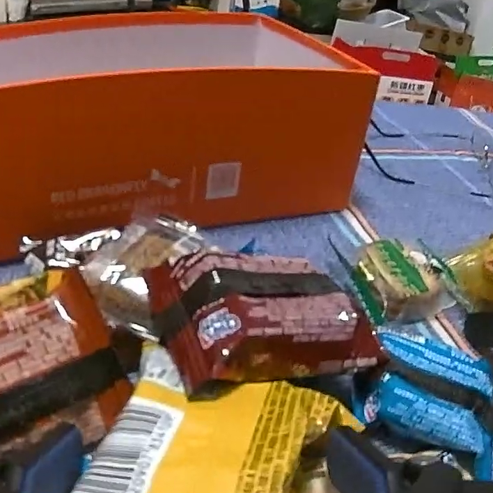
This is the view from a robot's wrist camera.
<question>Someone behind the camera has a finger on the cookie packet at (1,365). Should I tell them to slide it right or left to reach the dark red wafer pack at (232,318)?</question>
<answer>Right.</answer>
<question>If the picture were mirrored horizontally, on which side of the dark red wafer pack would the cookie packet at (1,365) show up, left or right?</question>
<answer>Right.</answer>
